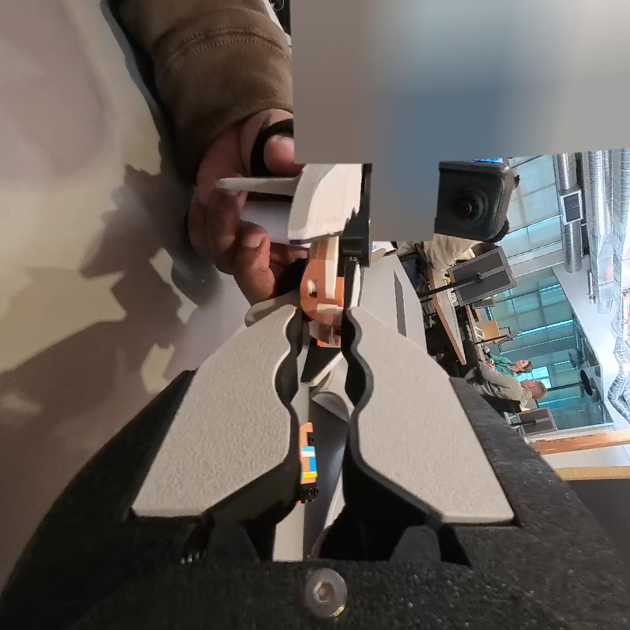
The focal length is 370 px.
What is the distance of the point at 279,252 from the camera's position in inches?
9.03

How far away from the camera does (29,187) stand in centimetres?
17.2

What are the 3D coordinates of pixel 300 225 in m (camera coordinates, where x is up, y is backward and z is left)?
(0.028, -0.119, 0.004)

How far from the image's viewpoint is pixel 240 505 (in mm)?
64

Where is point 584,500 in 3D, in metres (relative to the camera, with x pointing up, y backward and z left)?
(-0.244, -0.460, -0.353)

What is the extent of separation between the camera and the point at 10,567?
0.122 meters

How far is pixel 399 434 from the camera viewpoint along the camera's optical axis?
7.7 centimetres

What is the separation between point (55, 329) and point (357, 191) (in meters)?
0.144

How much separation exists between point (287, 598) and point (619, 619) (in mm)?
46

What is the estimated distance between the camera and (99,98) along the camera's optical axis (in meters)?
0.226

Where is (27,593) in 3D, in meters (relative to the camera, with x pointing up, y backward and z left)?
(-0.040, -0.051, 0.041)

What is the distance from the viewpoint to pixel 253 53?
244 millimetres

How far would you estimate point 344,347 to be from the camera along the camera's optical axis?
12.1 centimetres

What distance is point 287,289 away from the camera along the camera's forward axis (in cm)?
22.0
